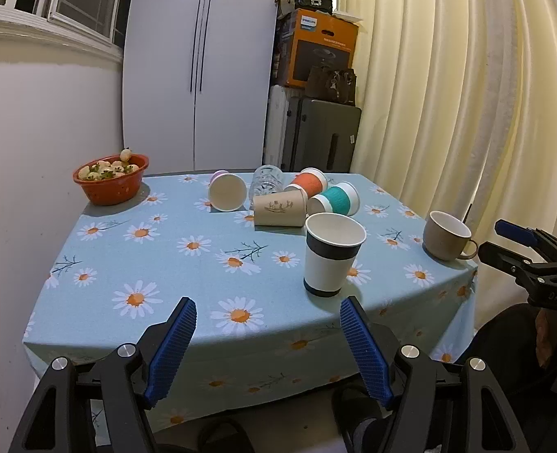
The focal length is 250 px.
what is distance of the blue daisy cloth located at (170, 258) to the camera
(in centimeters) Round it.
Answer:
Roughly 35 centimeters.
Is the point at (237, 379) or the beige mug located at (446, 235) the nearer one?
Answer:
The closer one is the point at (237, 379).
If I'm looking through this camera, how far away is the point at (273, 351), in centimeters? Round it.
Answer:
Roughly 29 centimeters.
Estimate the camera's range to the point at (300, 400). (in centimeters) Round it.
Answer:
Roughly 54 centimeters from the viewpoint.
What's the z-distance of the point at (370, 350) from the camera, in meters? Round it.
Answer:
0.08 meters from the camera.
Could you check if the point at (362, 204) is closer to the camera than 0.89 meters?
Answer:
Yes.
